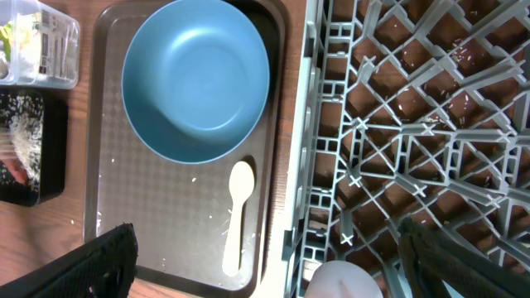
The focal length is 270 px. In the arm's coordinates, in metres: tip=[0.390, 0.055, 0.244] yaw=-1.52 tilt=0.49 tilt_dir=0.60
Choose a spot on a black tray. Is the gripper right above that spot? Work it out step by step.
Black tray: at (144, 193)
Going straight down, the gripper lands at: (316, 174)
Gap right in the picture: about -0.256 m
Gap up in the picture: about -0.041 m
Picture right, in the arm's axes = (cos(yaw), sin(yaw)) = (cos(-1.52), sin(-1.52)) = (0.051, -0.999)
Picture up, in the arm's axes = (-sin(yaw), cos(yaw)) = (0.999, 0.051)
Move = gap right * picture right + gap up * picture up = -0.256 * (0.051, -0.999) + (-0.041) * (0.999, 0.051) = (-0.054, 0.254) m
Target = tip + move = (0.390, 0.055) + (-0.054, 0.254) = (0.336, 0.309) m
Distance to move = sqrt((-0.054)^2 + 0.254^2) = 0.260 m
Lined up (within 0.02 m)? 0.260 >= 0.02, so no
